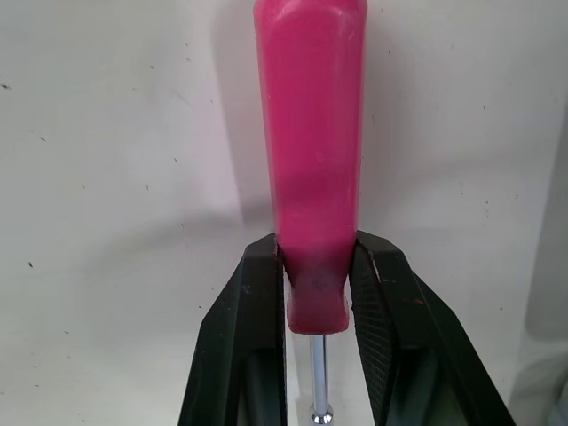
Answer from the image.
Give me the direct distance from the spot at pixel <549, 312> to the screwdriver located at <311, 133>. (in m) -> 0.118
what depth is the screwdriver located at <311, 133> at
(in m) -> 0.072
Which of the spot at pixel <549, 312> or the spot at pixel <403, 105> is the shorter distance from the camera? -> spot at pixel <403, 105>
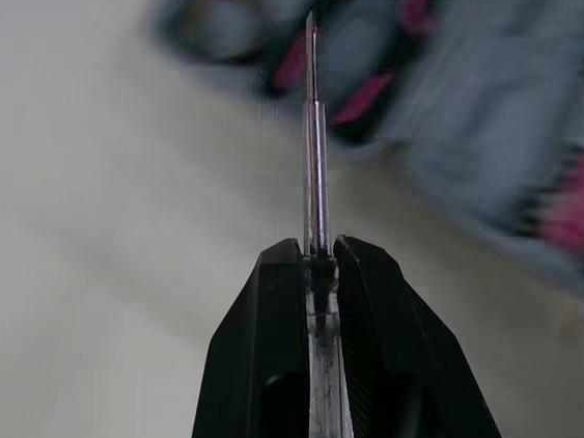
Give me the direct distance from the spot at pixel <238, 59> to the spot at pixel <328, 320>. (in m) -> 0.144
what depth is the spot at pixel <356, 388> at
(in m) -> 0.073
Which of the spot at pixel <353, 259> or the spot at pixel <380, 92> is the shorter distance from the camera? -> spot at pixel <353, 259>
